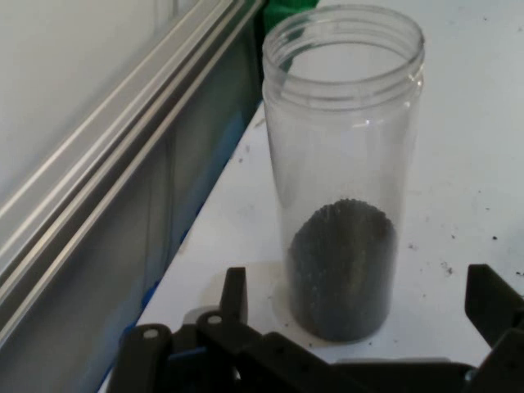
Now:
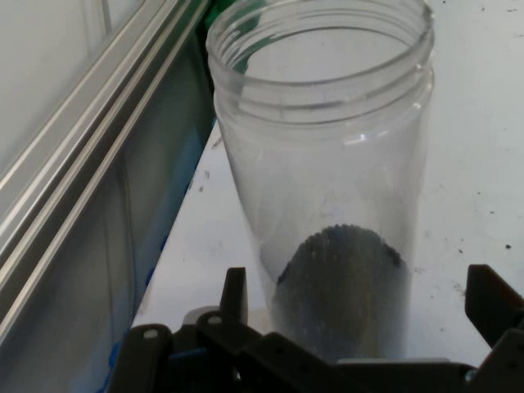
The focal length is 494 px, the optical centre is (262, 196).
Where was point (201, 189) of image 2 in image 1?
[240, 160]
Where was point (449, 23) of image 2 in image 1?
[484, 39]
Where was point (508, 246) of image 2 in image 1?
[494, 238]
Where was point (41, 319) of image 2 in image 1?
[88, 259]
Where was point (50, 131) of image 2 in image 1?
[117, 96]
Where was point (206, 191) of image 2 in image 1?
[245, 163]
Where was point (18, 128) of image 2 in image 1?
[90, 91]
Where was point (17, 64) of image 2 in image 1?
[95, 34]
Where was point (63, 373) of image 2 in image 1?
[100, 310]
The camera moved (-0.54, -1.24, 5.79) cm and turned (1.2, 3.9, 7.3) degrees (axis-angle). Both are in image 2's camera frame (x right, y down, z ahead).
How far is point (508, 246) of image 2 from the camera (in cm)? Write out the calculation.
In image 1: (494, 238)
Lens distortion: small
Corrected for the turn = (494, 238) rotated by (-1.2, -3.9, -7.3) degrees = (458, 220)
Parallax in x = 458 - 508 = -50 px
Pixels from centre = 458 - 262 = 196 px
Depth = (focal length * move right - pixels from centre * move ahead) / parallax = (494 * (-0.54) - 196 * 5.79) / (-50) = (-266.76 - 1134.84) / (-50) = -1401.6 / (-50) = 28.0 cm
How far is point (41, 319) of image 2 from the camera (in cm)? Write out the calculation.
In image 1: (88, 259)
Lens distortion: small
Corrected for the turn = (88, 259) rotated by (-1.2, -3.9, -7.3) degrees = (59, 296)
Parallax in y = 296 - 319 = -23 px
Pixels from centre = 296 - 196 = 100 px
Depth = (focal length * move down - pixels from centre * move ahead) / parallax = (494 * (-1.24) - 100 * 5.79) / (-23) = (-612.56 - 579) / (-23) = -1191.56 / (-23) = 51.8 cm
